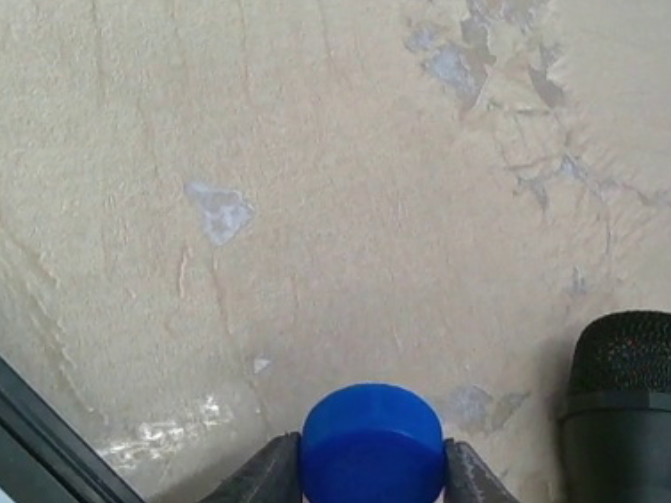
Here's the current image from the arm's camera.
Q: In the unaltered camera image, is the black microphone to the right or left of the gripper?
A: right
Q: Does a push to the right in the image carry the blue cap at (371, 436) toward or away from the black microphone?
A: toward
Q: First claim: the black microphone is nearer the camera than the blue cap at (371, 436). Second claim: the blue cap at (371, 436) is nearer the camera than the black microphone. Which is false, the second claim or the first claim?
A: the first claim
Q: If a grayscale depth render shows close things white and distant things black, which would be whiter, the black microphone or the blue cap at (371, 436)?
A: the blue cap
